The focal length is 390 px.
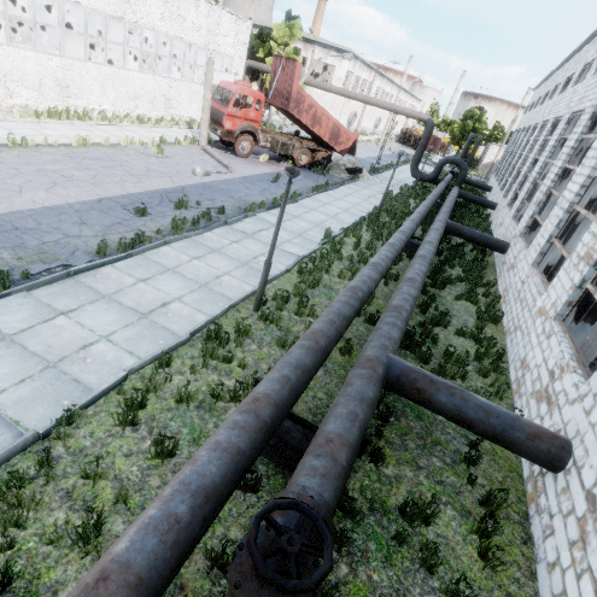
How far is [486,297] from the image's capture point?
46.4 feet

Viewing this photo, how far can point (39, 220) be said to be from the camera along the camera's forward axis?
9.99 m

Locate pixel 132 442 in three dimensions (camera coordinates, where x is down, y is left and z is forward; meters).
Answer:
(1.99, 2.31, 5.28)

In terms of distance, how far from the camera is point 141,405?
225 inches

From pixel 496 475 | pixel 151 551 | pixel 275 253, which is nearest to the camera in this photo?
pixel 151 551

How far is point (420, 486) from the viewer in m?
6.01

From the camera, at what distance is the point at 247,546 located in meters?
2.68

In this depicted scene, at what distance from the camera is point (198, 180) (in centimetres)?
1713

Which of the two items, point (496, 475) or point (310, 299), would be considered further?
point (310, 299)

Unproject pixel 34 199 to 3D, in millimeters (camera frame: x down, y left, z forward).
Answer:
(-2823, 7559, 10949)

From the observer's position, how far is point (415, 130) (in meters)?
75.8

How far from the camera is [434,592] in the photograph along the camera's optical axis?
469 cm

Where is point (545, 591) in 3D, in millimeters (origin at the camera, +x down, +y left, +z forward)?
(3771, -3174, 4961)

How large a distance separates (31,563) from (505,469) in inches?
278

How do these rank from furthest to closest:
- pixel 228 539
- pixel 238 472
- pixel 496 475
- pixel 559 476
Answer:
pixel 496 475 → pixel 559 476 → pixel 228 539 → pixel 238 472

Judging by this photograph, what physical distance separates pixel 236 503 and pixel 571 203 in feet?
41.0

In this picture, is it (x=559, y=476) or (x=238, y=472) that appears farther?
(x=559, y=476)

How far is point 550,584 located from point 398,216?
18.4 meters

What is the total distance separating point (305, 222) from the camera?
634 inches

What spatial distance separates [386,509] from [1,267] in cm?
855

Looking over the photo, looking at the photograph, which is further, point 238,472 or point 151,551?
point 238,472

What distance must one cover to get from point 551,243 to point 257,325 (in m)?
9.79

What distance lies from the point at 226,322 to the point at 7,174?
9.43 meters
